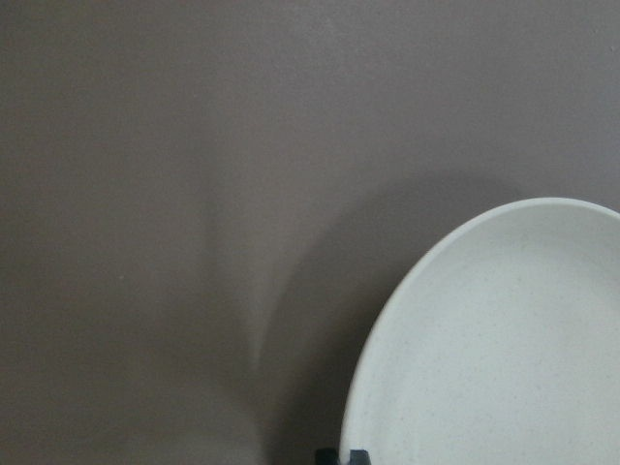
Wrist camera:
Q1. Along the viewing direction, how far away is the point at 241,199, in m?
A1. roughly 0.178 meters

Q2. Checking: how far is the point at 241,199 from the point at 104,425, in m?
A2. roughly 0.094 meters

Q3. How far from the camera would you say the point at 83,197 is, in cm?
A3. roughly 15.9 centimeters

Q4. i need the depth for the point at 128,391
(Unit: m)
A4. roughly 0.159 meters

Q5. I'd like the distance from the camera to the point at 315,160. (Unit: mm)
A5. roughly 189 millimeters

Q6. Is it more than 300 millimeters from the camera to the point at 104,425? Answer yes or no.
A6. no

